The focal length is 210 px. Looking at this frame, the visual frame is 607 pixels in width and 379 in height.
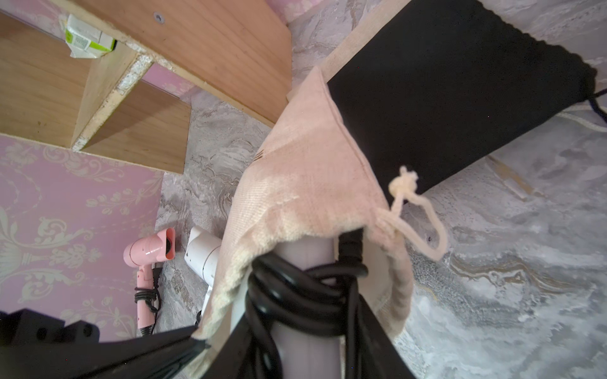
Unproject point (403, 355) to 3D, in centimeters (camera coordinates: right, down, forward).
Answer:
(10.3, 16.0, 22.2)

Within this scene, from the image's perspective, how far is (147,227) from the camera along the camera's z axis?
0.684m

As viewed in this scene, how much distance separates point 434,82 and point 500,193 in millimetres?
121

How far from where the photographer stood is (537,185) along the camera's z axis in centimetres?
18.3

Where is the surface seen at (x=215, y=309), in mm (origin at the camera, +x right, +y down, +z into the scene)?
(-41, 52, 99)

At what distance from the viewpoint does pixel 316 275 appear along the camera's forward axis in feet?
0.261

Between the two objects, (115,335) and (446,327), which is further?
(115,335)

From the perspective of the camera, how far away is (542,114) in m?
0.165

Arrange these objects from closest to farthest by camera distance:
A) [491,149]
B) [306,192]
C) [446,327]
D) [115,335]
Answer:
[306,192], [491,149], [446,327], [115,335]

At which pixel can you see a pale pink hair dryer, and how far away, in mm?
(149, 251), 505 mm

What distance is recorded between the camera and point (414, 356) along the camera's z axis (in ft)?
0.708

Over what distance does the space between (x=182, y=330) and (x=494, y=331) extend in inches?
9.59

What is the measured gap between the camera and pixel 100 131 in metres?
0.457

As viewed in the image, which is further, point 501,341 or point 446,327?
point 446,327

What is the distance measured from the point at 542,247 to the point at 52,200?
0.887 meters

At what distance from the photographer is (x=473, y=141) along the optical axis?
191 mm

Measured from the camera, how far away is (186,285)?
0.488 m

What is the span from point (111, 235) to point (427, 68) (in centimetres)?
82.1
